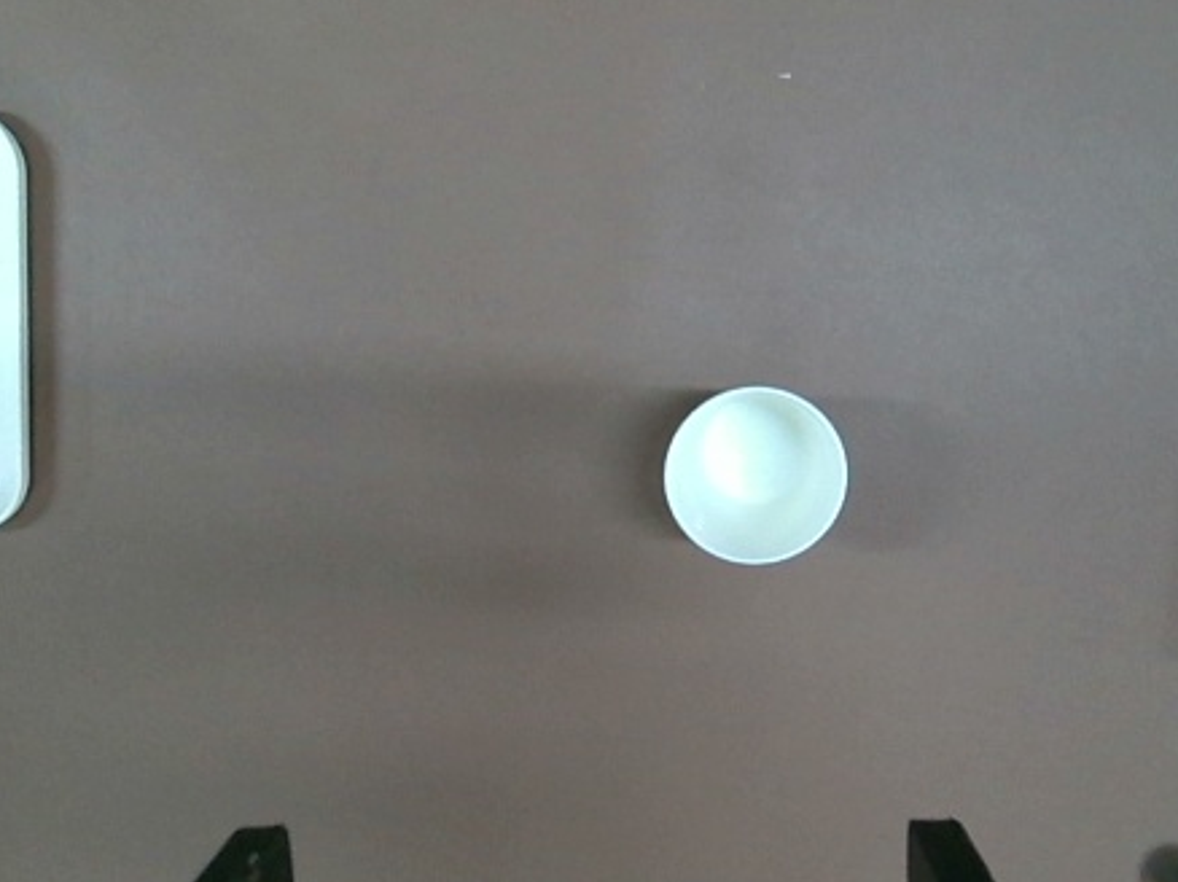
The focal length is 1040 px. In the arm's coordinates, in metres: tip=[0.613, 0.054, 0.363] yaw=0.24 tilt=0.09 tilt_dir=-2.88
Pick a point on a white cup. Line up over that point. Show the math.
White cup: at (754, 474)
Where the gripper would land: (702, 507)
Offset right in the picture ≈ 0.024 m
Offset up in the picture ≈ 0.009 m
Picture right, in the arm's axes = (cos(yaw), sin(yaw)) = (cos(0.24), sin(0.24)) = (0.971, 0.238)
Picture up, in the arm's axes = (-sin(yaw), cos(yaw)) = (-0.238, 0.971)
Move = offset right · picture right + offset up · picture up = 0.024 · (0.971, 0.238) + 0.009 · (-0.238, 0.971) = (0.021, 0.014) m
Goal = tip + move = (0.613, 0.054) + (0.021, 0.014) = (0.634, 0.068) m
Distance to move = √(0.021² + 0.014²) = 0.025 m
Already lined up (within 0.02 m)? 0.025 ≥ 0.02, so no
